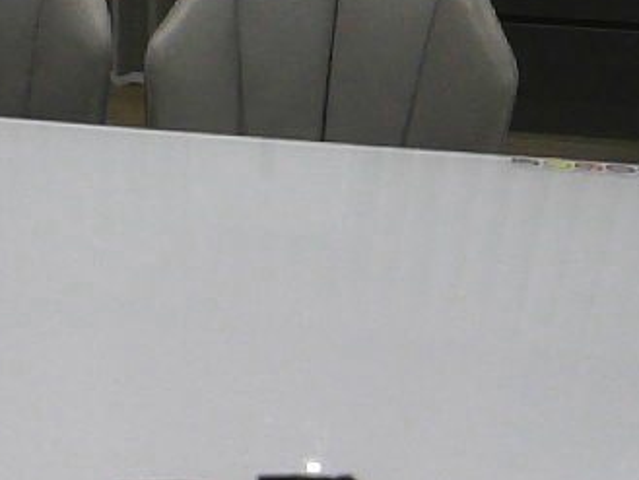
Give the depth of point <333, 354> relative to the camera. Report lengths in m. Tell me briefly. That's 0.533 m.
please estimate depth for point <263, 344>
Report lengths in m. Tell me briefly. Estimated at 0.536 m.
is point <327, 420> behind point <189, 302> depth-wise
(yes/no) no
From the camera, how far is point <597, 377>? Report lengths in m. Tell me briefly. 0.540 m or so.
Need to know the nearer one: point <28, 311> or point <10, 199>. Tell me briefly. Point <28, 311> is in front.
how far away is point <10, 199> from point <28, 311>
Report lengths in m. Tell me briefly. Estimated: 0.188 m.
